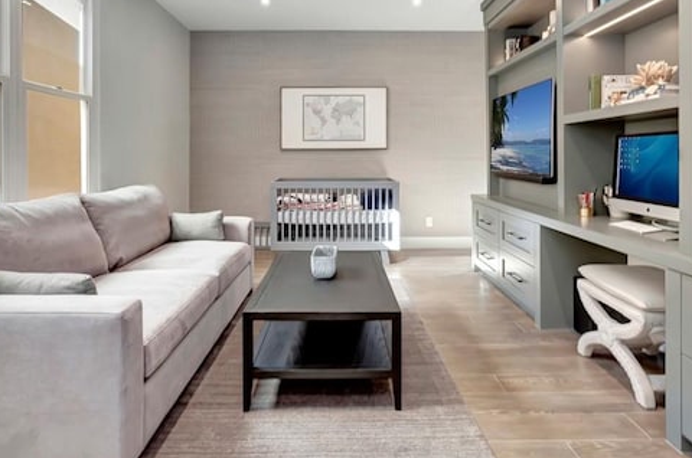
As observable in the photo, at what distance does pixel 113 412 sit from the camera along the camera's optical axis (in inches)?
60.3

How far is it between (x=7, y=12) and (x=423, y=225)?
4515 mm

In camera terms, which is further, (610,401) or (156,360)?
(610,401)

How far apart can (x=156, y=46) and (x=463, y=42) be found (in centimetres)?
355

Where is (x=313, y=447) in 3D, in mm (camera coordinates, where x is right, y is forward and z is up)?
(-121, 1820, -818)

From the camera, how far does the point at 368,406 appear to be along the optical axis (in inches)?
82.8

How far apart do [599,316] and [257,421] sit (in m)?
1.74

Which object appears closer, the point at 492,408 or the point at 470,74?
the point at 492,408

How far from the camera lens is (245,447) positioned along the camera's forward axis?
183cm

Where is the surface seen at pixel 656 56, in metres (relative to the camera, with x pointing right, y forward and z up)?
(1.84, 2.69, 1.02)

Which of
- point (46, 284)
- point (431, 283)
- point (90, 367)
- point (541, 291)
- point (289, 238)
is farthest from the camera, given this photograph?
point (289, 238)

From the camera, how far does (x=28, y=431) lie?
1528 mm

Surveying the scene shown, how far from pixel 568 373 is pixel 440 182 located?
145 inches

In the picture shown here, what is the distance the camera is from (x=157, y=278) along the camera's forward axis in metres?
2.51

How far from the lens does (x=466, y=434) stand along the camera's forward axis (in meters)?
1.89

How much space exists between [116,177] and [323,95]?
8.91 ft

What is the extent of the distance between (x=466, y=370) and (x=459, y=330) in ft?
1.95

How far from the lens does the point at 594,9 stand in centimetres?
270

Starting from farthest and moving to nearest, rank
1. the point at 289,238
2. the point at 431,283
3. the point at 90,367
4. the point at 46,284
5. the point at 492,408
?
the point at 289,238, the point at 431,283, the point at 492,408, the point at 46,284, the point at 90,367

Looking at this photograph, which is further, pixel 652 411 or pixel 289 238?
pixel 289 238

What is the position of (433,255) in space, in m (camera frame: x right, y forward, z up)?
(1.01, 5.44, -0.30)

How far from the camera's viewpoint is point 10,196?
2.82m

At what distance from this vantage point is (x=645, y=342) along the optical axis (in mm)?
2162
